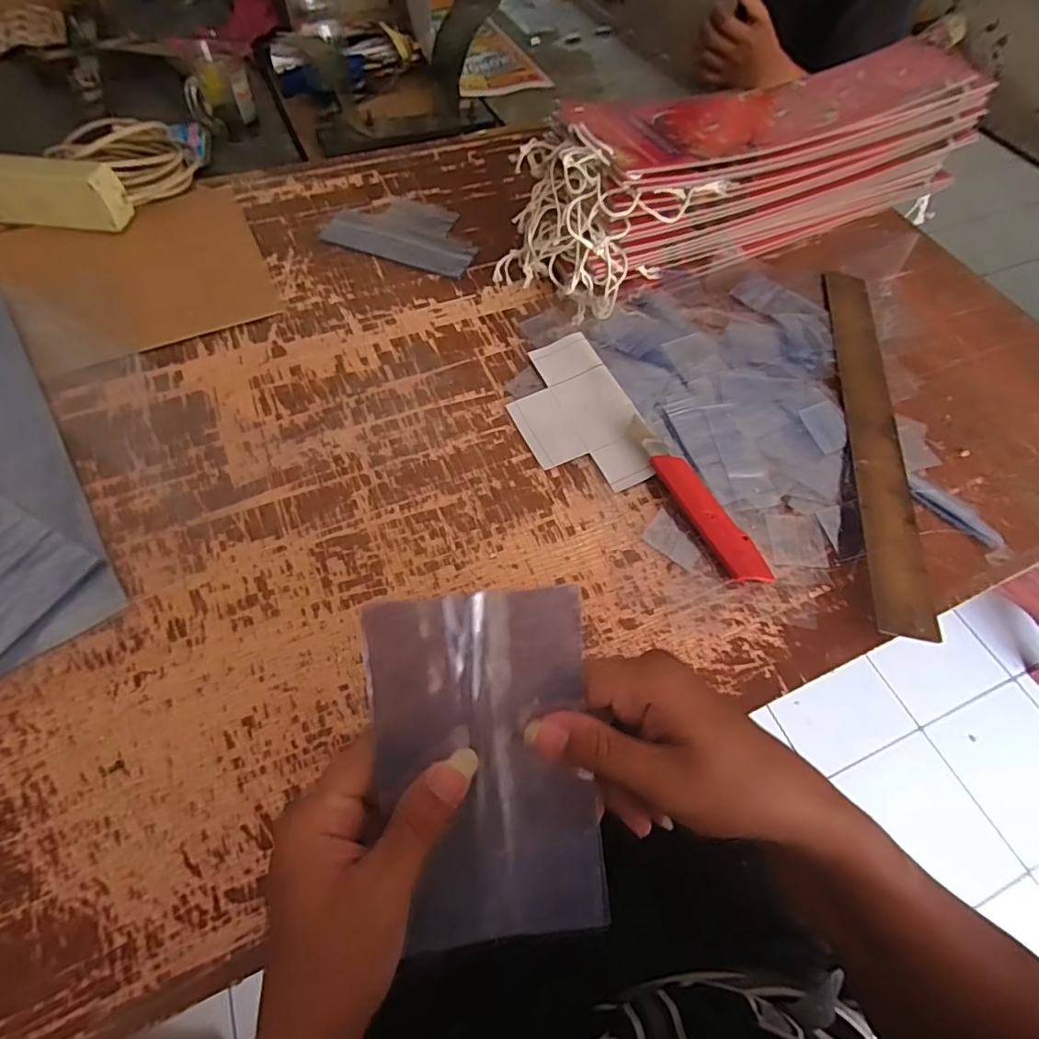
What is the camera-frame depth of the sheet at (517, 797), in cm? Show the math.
Edge pixels: (462, 593), (500, 939)
Physical size across the line of sight ~ 17.4 cm
Size in the image = sqrt((500 - 462)**2 + (939 - 593)**2) = 348 px
Focal length ~ 530 px
Distance = focal length * physical size / size in the image = 530 * 17.4 / 348 = 26.5 cm
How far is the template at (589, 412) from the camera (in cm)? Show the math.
Edge pixels: (531, 351), (624, 490)
Physical size across the line of sight ~ 15.2 cm
Size in the image = sqrt((624 - 531)**2 + (490 - 351)**2) = 167 px
Distance = focal length * physical size / size in the image = 530 * 15.2 / 167 = 48.2 cm
